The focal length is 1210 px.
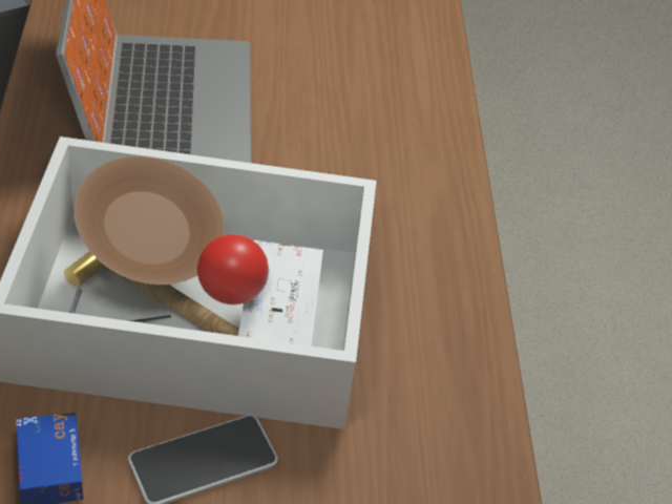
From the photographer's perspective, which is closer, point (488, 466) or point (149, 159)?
point (488, 466)

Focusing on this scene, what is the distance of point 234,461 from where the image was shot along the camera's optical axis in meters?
1.34

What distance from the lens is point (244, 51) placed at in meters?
1.87

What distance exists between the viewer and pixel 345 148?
5.739 feet

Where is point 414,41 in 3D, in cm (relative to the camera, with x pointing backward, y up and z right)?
(-195.7, 34.0, 12.6)

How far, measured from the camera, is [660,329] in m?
2.68

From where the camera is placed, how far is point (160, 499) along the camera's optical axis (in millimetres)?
1293

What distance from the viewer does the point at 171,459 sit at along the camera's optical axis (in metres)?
1.33

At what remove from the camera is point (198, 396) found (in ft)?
4.52

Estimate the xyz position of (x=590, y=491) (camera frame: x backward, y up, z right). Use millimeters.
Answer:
(-2350, -466, 494)

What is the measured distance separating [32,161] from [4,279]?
1.181ft

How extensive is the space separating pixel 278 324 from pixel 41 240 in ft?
1.00

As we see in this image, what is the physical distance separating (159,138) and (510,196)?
1.41 m

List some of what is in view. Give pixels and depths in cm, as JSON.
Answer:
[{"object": "laptop", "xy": [155, 86], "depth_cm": 178.9}, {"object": "box", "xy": [48, 459], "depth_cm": 128.4}, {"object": "plate", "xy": [147, 218], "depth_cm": 145.3}]

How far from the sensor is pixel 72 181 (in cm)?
155.6

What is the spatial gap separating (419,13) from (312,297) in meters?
0.77

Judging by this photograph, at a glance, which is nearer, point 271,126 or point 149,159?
point 149,159
